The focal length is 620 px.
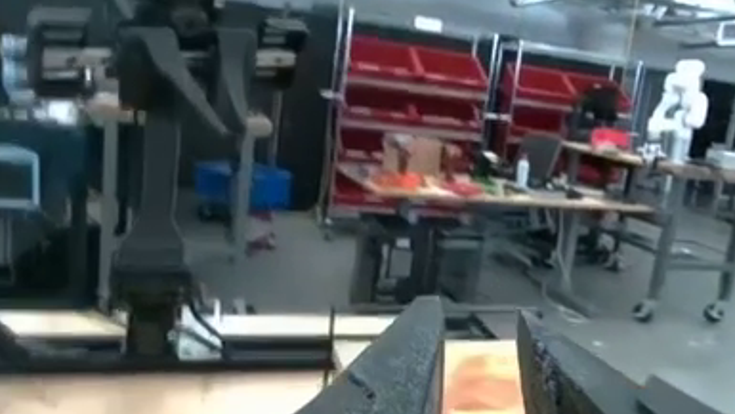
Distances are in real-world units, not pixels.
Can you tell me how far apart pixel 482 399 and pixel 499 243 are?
12.211 feet

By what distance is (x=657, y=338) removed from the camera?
325.4 centimetres

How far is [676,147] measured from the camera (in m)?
3.277

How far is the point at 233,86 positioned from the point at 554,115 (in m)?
4.604

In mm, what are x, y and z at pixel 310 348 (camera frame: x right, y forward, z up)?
(-73, 802, -182)

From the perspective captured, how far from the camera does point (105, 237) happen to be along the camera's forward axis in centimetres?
271.7

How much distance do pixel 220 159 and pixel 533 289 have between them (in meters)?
2.036

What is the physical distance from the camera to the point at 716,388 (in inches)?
107.92

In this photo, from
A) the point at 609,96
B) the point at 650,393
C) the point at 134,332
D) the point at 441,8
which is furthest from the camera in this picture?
the point at 441,8

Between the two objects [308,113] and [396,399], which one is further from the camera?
[308,113]

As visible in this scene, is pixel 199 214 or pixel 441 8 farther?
pixel 441 8

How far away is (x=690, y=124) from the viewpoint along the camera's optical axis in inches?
126.84

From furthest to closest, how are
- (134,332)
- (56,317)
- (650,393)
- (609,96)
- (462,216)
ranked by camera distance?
(609,96), (462,216), (56,317), (134,332), (650,393)

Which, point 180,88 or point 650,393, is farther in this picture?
point 180,88

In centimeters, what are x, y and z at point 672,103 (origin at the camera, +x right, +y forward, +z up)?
(165.8, 324.1, 56.0)

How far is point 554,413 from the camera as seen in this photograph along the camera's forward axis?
0.081m

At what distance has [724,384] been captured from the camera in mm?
2771

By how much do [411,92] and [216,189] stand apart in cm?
159.3

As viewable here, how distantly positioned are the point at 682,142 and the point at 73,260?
10.107ft

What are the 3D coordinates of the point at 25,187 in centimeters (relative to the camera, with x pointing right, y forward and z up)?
(-129.7, 243.8, 7.2)

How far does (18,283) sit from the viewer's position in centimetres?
270.6

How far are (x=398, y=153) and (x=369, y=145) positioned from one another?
3.594ft

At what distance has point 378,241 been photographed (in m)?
3.091
